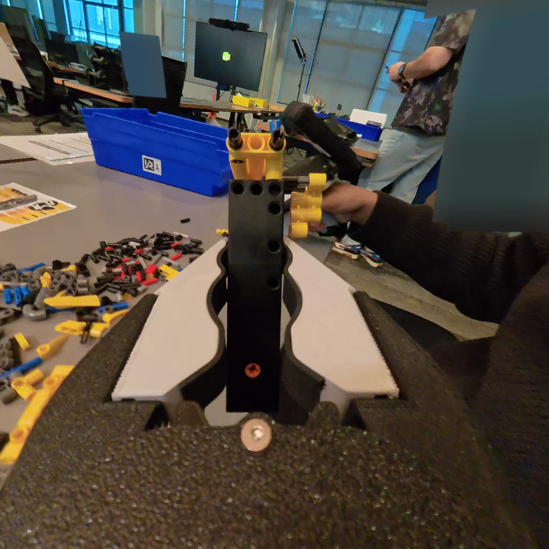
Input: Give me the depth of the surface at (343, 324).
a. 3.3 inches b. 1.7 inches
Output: a. 3.3 inches
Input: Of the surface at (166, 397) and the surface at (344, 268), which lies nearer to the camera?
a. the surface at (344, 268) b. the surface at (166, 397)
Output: b. the surface at (166, 397)
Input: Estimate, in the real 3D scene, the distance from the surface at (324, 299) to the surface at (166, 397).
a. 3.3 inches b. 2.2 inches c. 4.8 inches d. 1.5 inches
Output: b. 2.2 inches
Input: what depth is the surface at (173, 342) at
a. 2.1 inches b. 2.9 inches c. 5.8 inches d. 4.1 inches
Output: b. 2.9 inches
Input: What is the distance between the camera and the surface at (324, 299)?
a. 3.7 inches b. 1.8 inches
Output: a. 3.7 inches
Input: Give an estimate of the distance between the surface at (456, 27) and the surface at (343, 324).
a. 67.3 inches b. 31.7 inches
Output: a. 67.3 inches
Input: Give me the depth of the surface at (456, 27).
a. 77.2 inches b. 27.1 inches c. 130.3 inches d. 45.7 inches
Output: d. 45.7 inches
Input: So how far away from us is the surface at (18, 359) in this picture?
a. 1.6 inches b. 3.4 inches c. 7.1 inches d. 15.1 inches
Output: c. 7.1 inches
